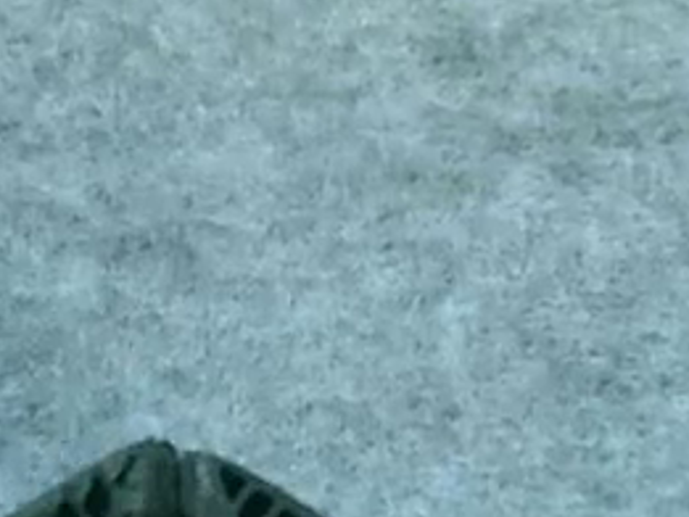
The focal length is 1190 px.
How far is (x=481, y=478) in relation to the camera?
0.561 feet

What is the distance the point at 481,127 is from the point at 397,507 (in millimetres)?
64

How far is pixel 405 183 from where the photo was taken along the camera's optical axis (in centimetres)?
19.1

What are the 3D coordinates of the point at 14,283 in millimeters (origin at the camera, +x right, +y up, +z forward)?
(-51, -4, 180)

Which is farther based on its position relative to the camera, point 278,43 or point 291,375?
point 278,43

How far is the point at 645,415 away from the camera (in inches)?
6.93

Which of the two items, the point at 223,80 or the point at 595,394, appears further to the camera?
the point at 223,80

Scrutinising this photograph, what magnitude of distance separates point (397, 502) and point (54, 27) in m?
0.099

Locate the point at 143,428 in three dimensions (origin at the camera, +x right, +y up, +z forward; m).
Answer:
(-0.029, -0.025, 0.171)

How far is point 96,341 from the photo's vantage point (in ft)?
0.580

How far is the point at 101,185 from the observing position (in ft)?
0.617

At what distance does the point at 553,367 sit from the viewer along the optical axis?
0.586 ft

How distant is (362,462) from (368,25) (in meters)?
0.076

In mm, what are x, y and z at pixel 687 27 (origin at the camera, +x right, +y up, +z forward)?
(58, 39, 206)

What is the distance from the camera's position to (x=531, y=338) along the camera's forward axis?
0.180 m

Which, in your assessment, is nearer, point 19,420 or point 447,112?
point 19,420

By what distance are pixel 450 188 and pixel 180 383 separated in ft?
0.174

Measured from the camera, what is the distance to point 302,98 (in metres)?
0.197

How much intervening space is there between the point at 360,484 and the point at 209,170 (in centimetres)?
5.6

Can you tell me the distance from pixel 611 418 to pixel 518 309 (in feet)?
0.068

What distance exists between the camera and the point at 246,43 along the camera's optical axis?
0.660ft
